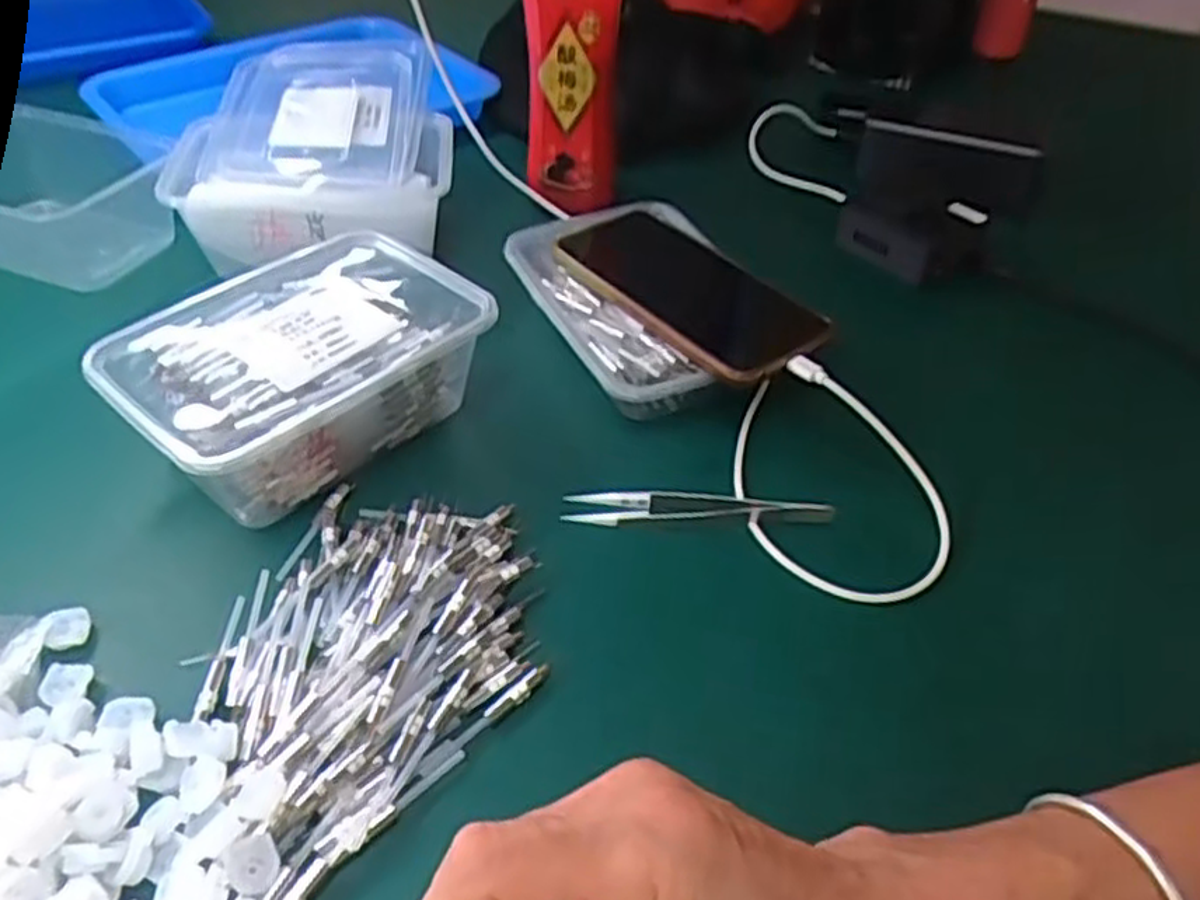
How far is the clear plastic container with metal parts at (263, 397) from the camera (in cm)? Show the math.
Opposite edges: (158, 452), (454, 271)
Physical span across the view ≈ 17.4 cm
Span in the image = sqrt((454 - 158)^2 + (452 - 271)^2) = 347 px
Focal length ≈ 920 px
Depth = focal length * physical span / span in the image = 920 * 17.4 / 347 = 46.1 cm
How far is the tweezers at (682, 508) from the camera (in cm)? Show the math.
Opposite edges: (562, 515), (833, 508)
Physical span across the view ≈ 12.9 cm
Span in the image = sqrt((833 - 562)^2 + (515 - 508)^2) = 271 px
Depth = focal length * physical span / span in the image = 920 * 12.9 / 271 = 43.8 cm
